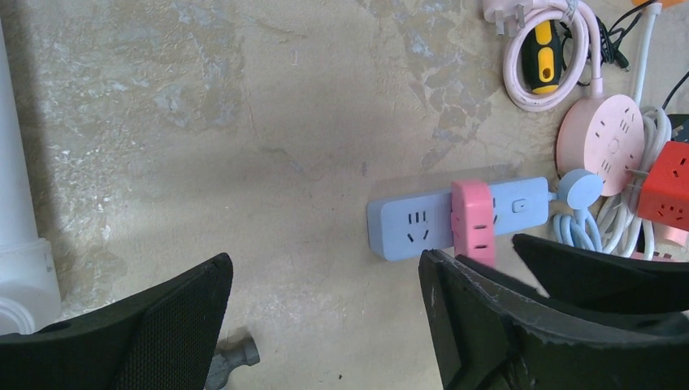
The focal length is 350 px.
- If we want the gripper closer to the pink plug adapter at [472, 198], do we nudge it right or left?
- Right
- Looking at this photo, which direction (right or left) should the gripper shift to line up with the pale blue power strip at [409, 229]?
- Right
